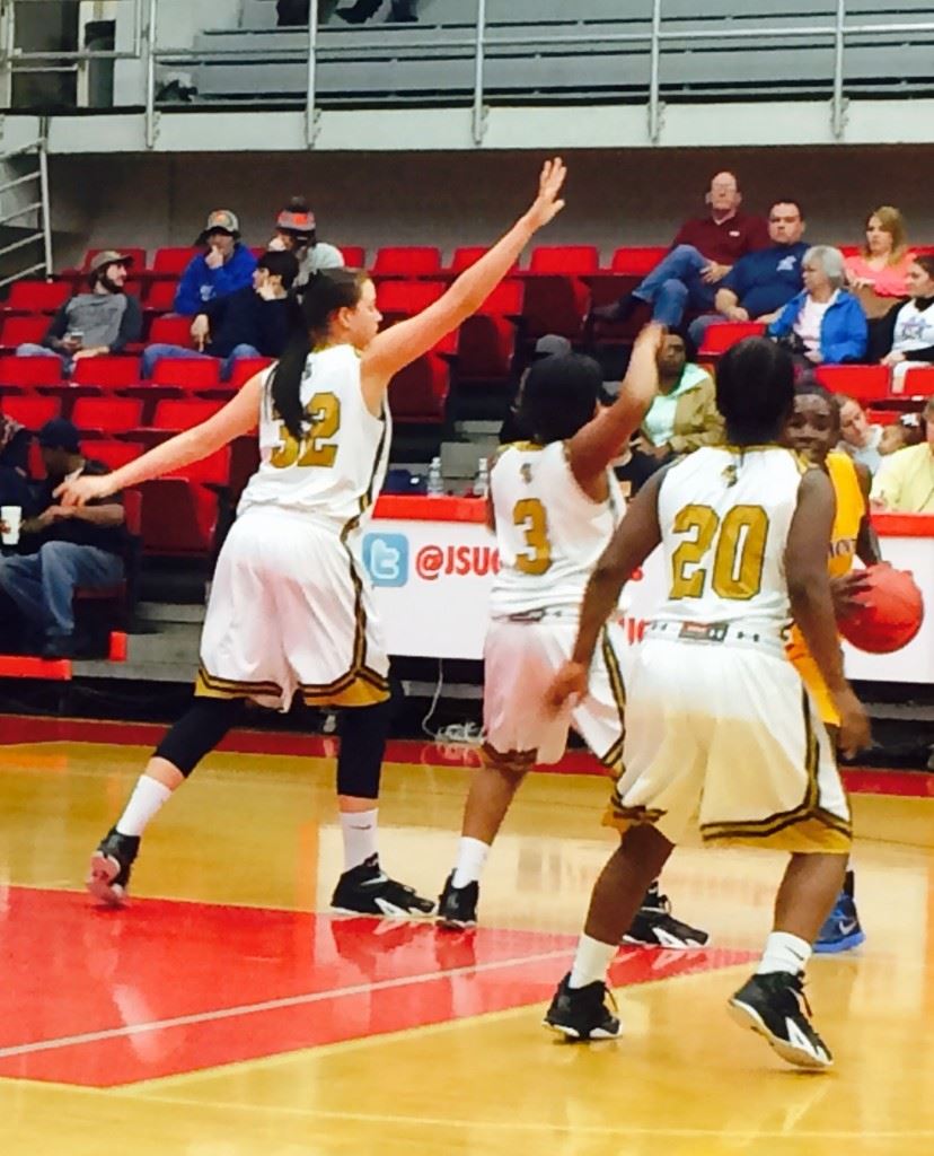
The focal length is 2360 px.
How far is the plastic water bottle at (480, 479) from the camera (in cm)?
1285.9
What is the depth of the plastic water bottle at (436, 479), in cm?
1365.6
